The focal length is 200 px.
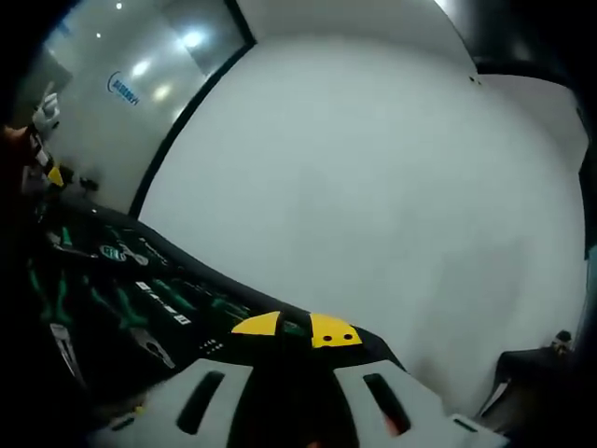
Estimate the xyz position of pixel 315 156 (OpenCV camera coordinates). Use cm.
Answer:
(7.1, -24.2, 68.4)

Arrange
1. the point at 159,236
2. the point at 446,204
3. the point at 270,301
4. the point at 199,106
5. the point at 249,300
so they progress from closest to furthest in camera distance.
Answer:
the point at 249,300 → the point at 270,301 → the point at 446,204 → the point at 159,236 → the point at 199,106

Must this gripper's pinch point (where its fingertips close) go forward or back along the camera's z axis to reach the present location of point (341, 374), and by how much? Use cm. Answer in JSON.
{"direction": "back", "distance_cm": 7.6}

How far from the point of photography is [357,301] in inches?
21.57

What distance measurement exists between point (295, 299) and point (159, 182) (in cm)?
89.3

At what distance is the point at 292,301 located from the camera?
0.589 metres

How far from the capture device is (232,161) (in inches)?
29.99

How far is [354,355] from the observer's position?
6.4cm

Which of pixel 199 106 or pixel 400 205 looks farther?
pixel 199 106

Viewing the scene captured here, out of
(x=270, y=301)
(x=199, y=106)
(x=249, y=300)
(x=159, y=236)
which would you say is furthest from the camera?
(x=199, y=106)

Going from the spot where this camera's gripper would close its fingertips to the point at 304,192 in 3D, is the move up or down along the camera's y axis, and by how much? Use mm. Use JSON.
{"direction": "up", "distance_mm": 158}

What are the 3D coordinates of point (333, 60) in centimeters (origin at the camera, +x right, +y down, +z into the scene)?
(21.1, -91.7, 81.8)

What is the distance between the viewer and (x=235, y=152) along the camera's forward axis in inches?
30.33

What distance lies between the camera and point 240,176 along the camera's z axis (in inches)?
28.91

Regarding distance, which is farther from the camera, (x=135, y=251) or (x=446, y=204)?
(x=446, y=204)

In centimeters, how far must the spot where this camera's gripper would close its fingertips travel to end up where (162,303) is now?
18.8

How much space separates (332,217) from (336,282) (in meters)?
0.202

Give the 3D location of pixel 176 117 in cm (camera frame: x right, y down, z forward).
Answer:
(-70.3, -62.6, 88.9)

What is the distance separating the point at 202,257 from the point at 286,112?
2.275 ft

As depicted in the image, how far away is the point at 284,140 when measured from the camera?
0.731 m

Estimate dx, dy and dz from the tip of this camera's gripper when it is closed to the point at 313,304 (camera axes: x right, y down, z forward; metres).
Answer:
(0.044, 0.196, 0.446)

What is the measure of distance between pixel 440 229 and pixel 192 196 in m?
0.966

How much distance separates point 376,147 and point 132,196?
1.212 metres

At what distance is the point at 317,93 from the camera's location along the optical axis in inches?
30.07

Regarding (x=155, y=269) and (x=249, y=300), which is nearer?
(x=155, y=269)

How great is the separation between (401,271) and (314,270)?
0.274 metres

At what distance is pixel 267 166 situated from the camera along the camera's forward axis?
0.718 metres
